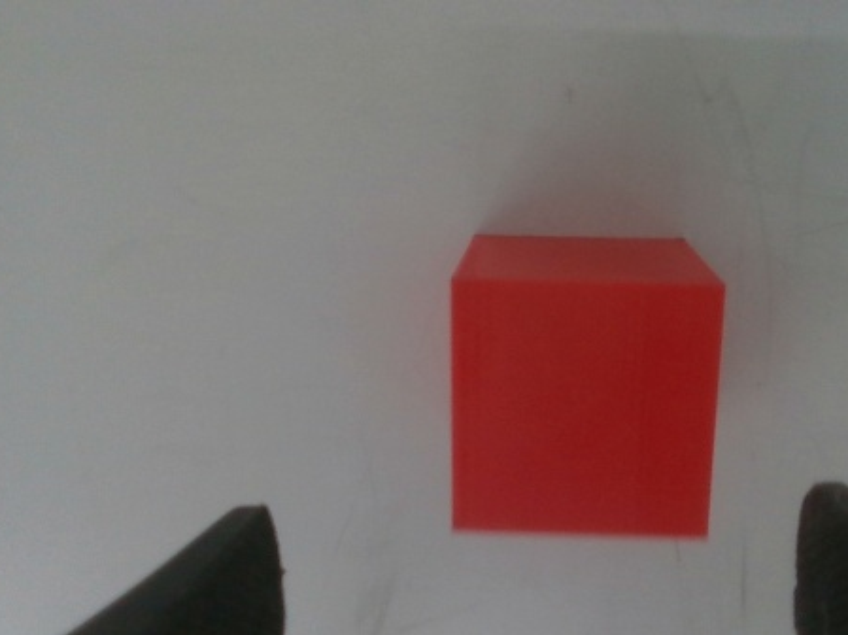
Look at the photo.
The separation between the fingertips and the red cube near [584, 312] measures five centimetres.
